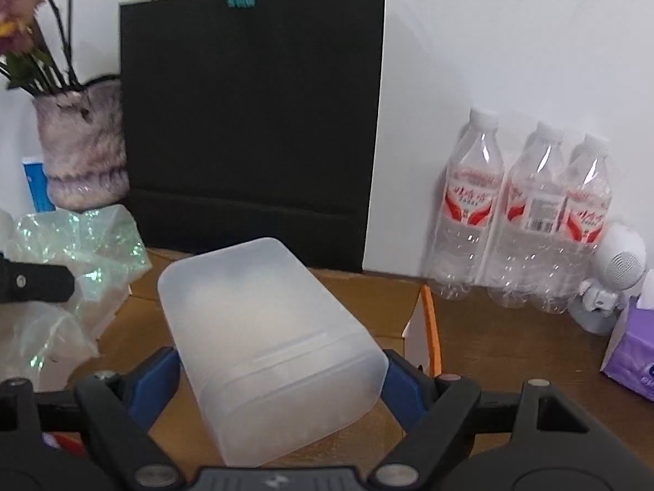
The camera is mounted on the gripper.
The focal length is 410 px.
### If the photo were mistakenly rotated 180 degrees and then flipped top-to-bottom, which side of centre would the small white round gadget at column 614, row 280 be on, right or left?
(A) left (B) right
(A) left

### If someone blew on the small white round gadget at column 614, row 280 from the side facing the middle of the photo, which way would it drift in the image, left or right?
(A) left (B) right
(B) right

